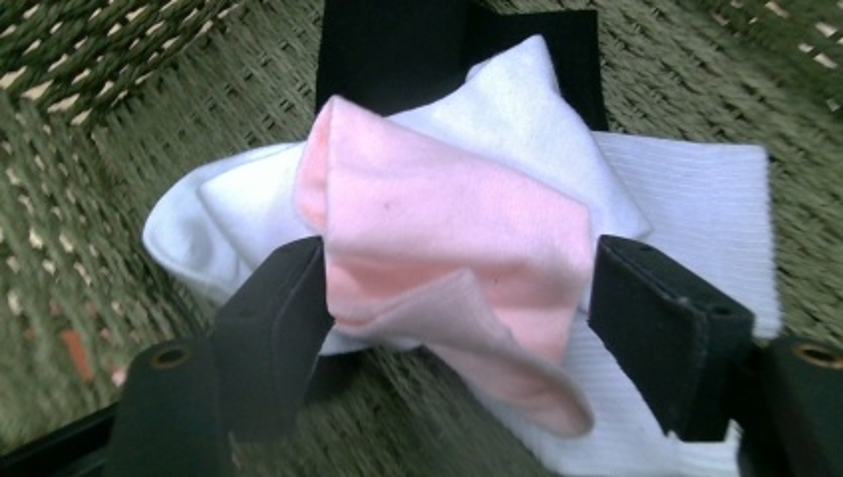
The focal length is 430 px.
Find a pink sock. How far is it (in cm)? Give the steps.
Position in the image: (448, 239)
Edge pixels: (297, 188), (571, 319)
Size in pixels = √((571 − 297)² + (319 − 188)²) = 304 px
Actual size ≈ 9.1 cm
Depth = focal length × actual size ÷ size in pixels = 430 × 9.1 ÷ 304 = 12.9 cm
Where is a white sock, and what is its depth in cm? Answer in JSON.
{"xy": [686, 199], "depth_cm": 15.5}
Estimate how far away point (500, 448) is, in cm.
15.9
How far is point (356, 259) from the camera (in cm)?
9.9
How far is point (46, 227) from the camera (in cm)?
13.7
